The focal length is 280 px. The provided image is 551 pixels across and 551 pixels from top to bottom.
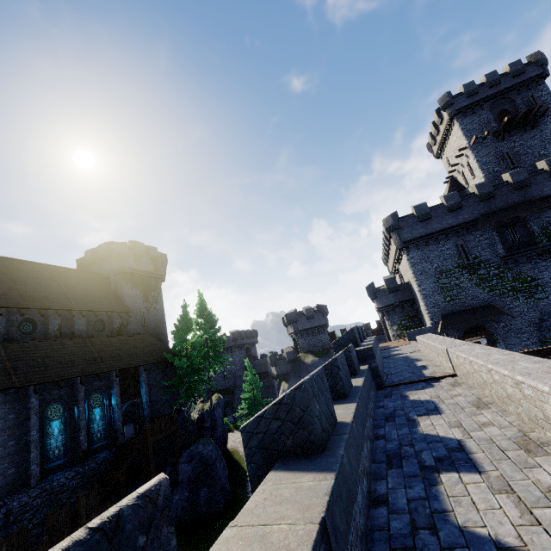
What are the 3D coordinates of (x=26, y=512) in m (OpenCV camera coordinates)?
(-14.29, 13.60, 15.80)

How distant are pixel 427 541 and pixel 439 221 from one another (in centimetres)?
3184

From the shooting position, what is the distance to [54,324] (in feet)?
76.5

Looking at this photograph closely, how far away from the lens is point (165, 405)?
1099 inches

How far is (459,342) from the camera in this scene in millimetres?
11562

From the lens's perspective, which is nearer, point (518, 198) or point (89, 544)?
point (89, 544)

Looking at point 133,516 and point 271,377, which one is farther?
point 271,377

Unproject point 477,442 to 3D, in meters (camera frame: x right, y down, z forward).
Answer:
(3.83, 3.18, 5.23)

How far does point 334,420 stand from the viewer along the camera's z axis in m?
4.82

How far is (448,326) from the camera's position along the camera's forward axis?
2733cm

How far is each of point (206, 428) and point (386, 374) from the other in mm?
23168

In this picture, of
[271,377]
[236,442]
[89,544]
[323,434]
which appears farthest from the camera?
[271,377]

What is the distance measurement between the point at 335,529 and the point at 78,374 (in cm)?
2433

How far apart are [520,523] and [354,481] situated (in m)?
1.87

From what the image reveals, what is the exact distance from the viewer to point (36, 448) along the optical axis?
56.4 ft

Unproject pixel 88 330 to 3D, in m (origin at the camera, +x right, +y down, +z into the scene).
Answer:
(-17.68, 5.16, 26.02)

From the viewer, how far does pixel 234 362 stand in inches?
2219

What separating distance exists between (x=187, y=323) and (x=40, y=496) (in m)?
15.7

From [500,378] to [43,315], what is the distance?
1134 inches

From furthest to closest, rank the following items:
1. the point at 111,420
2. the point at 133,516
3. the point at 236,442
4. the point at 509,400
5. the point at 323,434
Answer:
1. the point at 236,442
2. the point at 111,420
3. the point at 509,400
4. the point at 323,434
5. the point at 133,516

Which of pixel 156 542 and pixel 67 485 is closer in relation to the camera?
pixel 156 542

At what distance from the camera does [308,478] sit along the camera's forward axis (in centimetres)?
321

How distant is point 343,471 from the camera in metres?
3.39
